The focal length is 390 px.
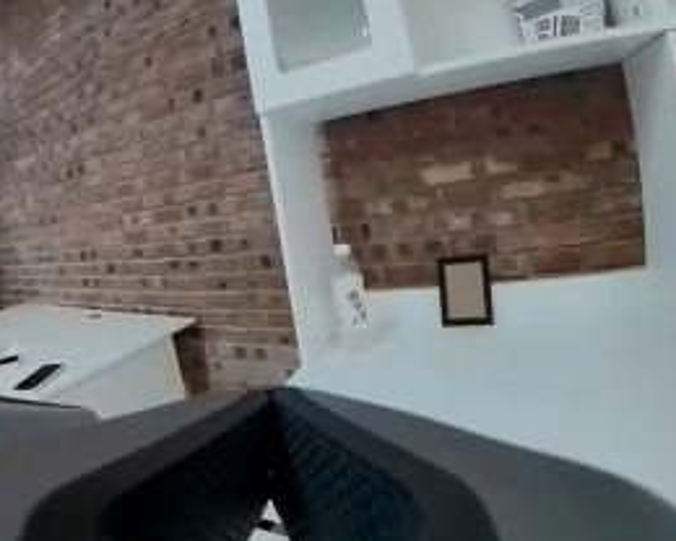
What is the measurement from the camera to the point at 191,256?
3.946 feet

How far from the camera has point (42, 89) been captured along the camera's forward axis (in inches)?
49.46

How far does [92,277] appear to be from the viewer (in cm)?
140.3

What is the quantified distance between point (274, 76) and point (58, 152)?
1246 mm

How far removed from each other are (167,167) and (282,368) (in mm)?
729

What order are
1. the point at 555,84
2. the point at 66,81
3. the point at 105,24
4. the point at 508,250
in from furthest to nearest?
the point at 66,81 → the point at 105,24 → the point at 508,250 → the point at 555,84

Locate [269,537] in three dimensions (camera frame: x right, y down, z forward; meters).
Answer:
(-0.086, 0.391, 0.528)

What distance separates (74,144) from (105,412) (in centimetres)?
103.6

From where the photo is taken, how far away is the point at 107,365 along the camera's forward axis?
0.924 meters

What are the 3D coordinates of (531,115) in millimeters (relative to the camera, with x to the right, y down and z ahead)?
(435, -321, 788)

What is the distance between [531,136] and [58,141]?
1.666 meters

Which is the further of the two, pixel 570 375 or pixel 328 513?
pixel 570 375

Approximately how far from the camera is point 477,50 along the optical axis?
2.349 ft

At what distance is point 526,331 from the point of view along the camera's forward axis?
2.565 feet

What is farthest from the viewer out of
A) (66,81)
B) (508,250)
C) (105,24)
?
(66,81)

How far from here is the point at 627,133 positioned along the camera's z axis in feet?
2.412

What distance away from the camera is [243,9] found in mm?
607

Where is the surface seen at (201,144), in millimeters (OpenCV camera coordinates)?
(-406, -373, 1077)

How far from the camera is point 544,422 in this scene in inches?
20.19

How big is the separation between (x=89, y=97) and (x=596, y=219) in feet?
5.360

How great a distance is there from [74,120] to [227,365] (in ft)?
3.631

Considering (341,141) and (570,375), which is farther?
(341,141)

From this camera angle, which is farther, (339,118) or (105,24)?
(105,24)
